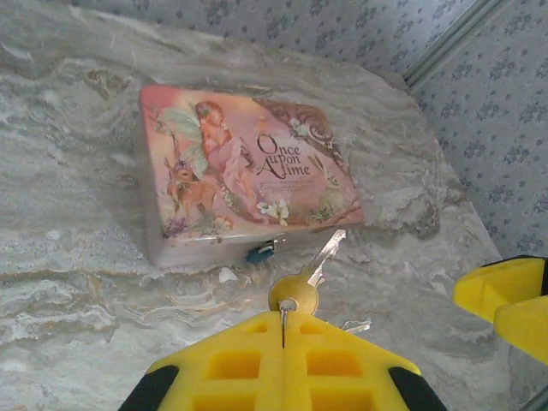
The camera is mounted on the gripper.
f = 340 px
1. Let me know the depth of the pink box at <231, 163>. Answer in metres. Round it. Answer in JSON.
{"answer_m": 0.36}
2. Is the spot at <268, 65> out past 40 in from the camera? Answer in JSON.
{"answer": false}
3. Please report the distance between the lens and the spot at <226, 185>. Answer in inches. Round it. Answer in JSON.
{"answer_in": 13}
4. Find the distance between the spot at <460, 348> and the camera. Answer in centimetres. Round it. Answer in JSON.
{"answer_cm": 51}
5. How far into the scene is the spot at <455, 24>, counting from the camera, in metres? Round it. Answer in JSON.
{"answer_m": 0.75}
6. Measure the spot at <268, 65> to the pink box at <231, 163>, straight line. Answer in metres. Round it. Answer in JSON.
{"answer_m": 0.33}
